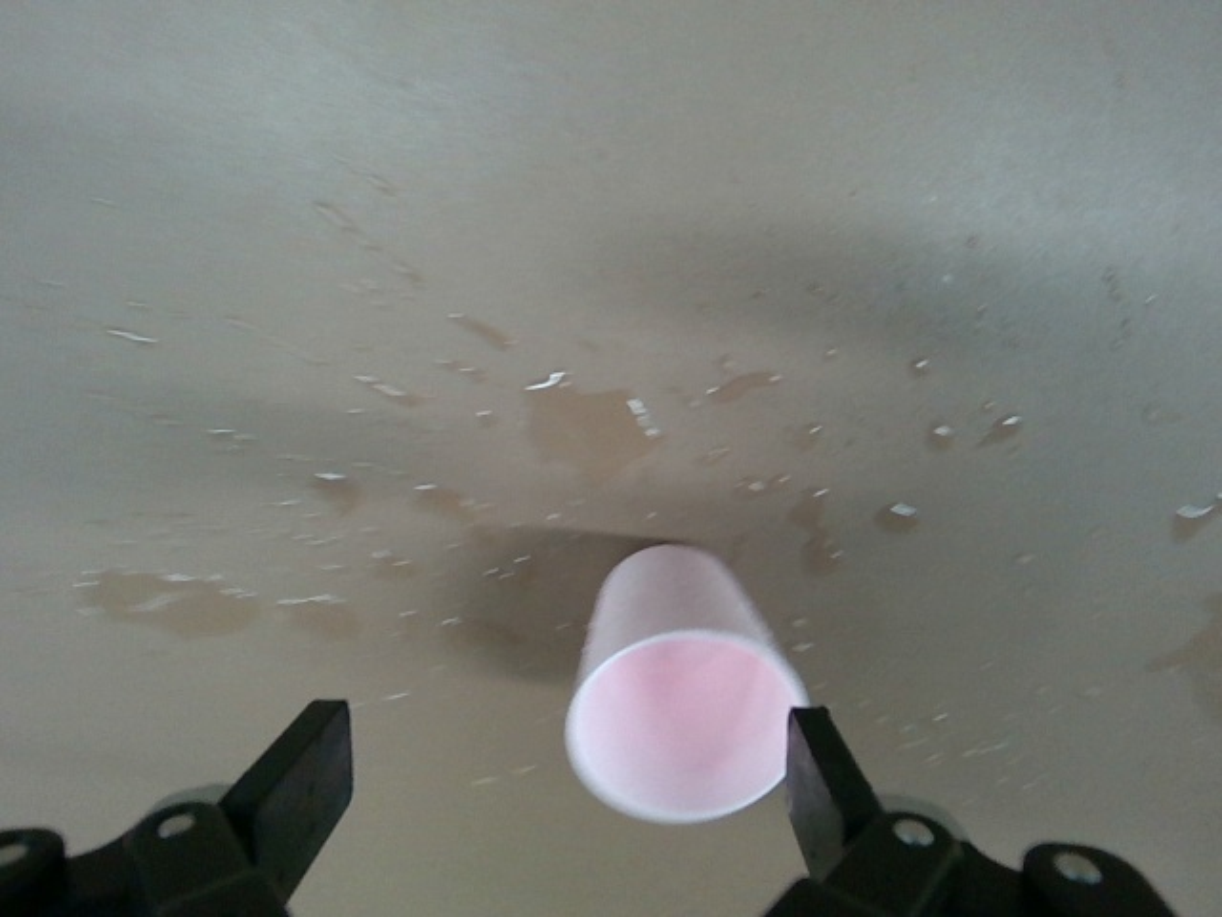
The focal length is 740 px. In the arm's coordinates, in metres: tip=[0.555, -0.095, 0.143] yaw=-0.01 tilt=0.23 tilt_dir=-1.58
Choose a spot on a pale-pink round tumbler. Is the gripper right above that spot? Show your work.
Pale-pink round tumbler: pixel (676, 631)
Where the gripper would land: (590, 503)
Gap right in the picture: about 0.029 m
Gap up in the picture: about -0.012 m
Picture right, in the arm's axes = (cos(yaw), sin(yaw)) = (cos(-0.01), sin(-0.01)) = (1.000, -0.010)
Picture up, in the arm's axes = (-sin(yaw), cos(yaw)) = (0.010, 1.000)
Move = gap right * picture right + gap up * picture up = 0.029 * (1.000, -0.010) + (-0.012) * (0.010, 1.000) = (0.029, -0.012) m
Target = tip + move = (0.555, -0.095) + (0.029, -0.012) = (0.584, -0.107) m
Length of the move = sqrt(0.029^2 + (-0.012)^2) = 0.031 m
Lined up (within 0.02 m)? 0.031 >= 0.02, so no
